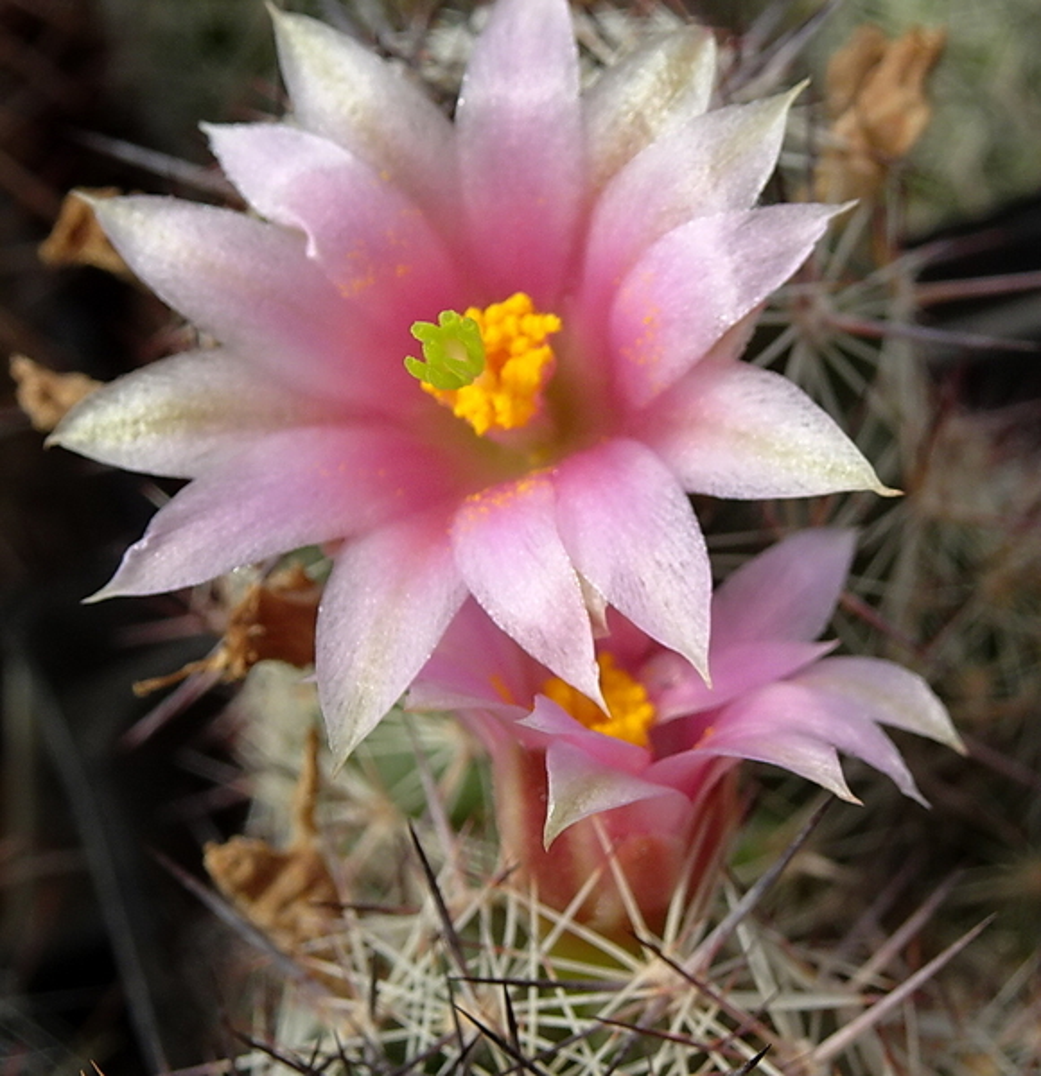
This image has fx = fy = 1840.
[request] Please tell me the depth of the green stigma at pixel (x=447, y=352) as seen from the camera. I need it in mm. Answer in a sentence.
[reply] In this image, the depth of the green stigma at pixel (x=447, y=352) is roughly 63 mm.
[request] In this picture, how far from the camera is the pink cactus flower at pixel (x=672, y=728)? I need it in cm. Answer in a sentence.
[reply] The z-distance from the camera to the pink cactus flower at pixel (x=672, y=728) is 7 cm.
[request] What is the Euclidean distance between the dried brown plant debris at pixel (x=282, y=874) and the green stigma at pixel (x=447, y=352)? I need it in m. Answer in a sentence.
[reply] The distance of the dried brown plant debris at pixel (x=282, y=874) from the green stigma at pixel (x=447, y=352) is about 0.02 m.
